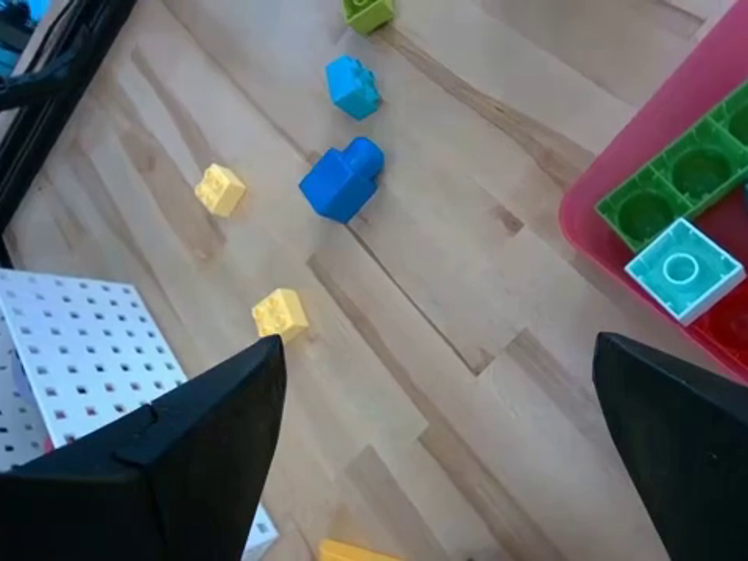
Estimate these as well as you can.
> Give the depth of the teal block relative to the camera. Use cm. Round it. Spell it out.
Twenty-one centimetres
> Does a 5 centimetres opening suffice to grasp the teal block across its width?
Yes
